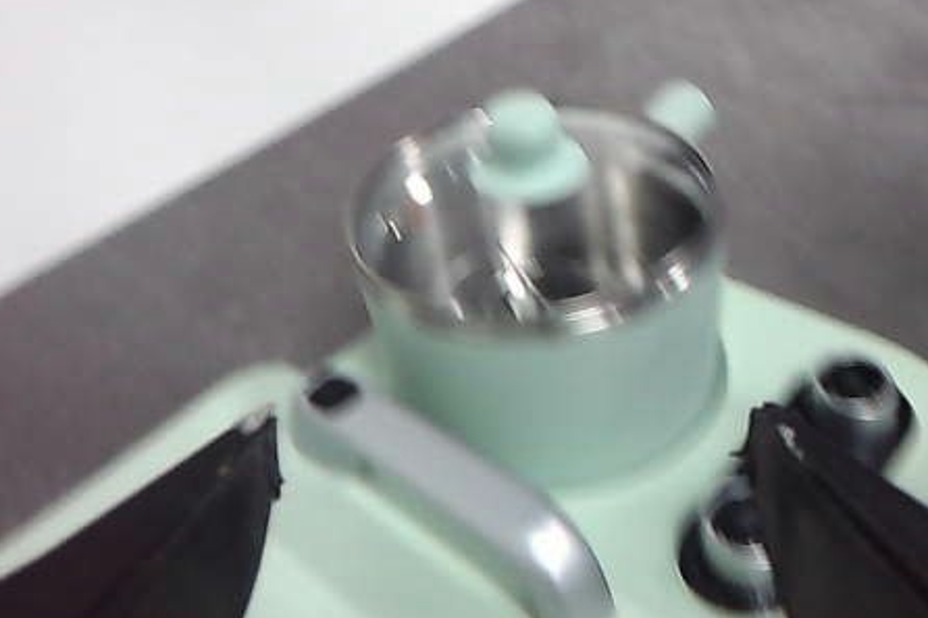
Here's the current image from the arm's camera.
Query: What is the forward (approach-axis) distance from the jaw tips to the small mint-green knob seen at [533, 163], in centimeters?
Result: approx. 25.4 cm
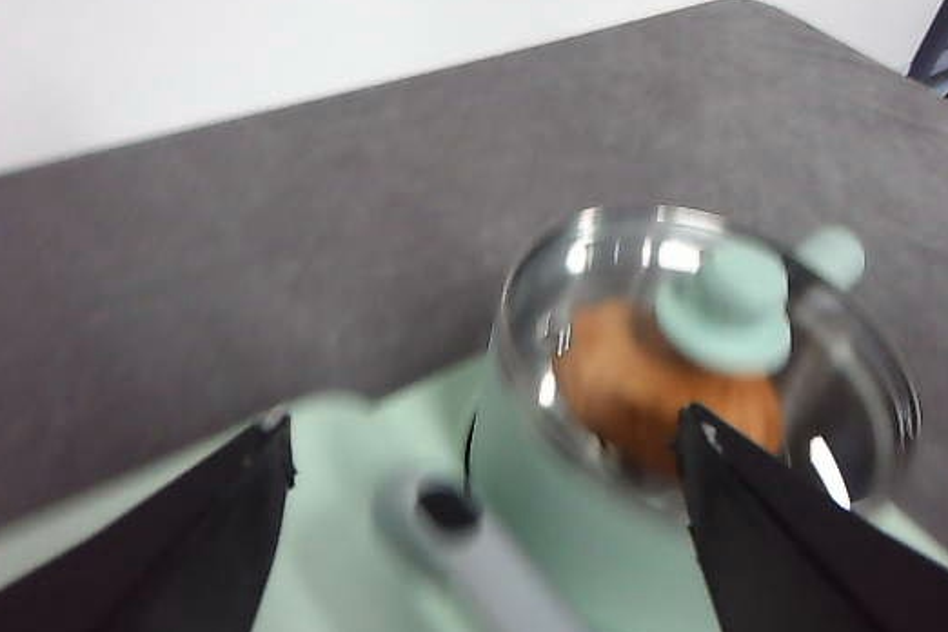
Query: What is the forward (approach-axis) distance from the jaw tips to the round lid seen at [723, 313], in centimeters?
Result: approx. 14.9 cm
